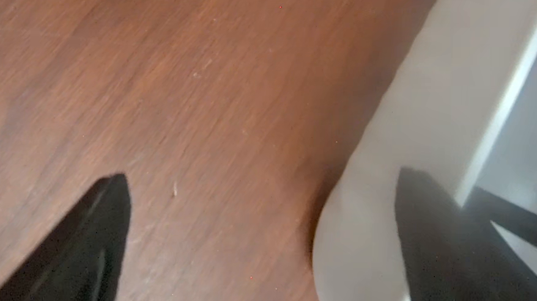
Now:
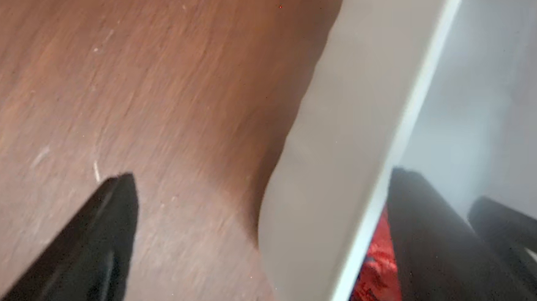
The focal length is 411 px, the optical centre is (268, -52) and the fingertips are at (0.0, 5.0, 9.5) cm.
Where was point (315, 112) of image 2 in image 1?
[360, 169]
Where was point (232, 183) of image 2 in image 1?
[282, 222]
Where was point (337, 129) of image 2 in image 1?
[375, 188]
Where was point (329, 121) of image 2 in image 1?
[370, 180]
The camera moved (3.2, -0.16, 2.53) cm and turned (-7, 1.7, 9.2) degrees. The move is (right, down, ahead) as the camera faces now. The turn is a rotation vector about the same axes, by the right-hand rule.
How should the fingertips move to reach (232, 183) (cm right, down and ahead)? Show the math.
In image 1: (282, 222)
Lens distortion: small
With the camera's turn undone = (282, 222) rotated by (7, -1.7, -9.2) degrees = (306, 150)
Disparity in x = 306 − 232 = 74 px
Pixels from centre = 306 − 268 = 38 px
Depth = (focal length × move right − pixels from centre × move ahead) ÷ disparity = (411 × 3.2 − 38 × 2.53) ÷ 74 = (1315.2 − 96.14) ÷ 74 = 1219.06 ÷ 74 = 16.5 cm
Right of the camera ≈ -1.5 cm
Down from the camera ≈ 8.9 cm
From the fingertips = (right, down, depth) − fingertips = (-1.5, 8.9, 16.5) − (0.0, 5.0, 9.5) = (-1.5, 3.9, 7.0) cm
Would the fingertips close on that exact spot? no
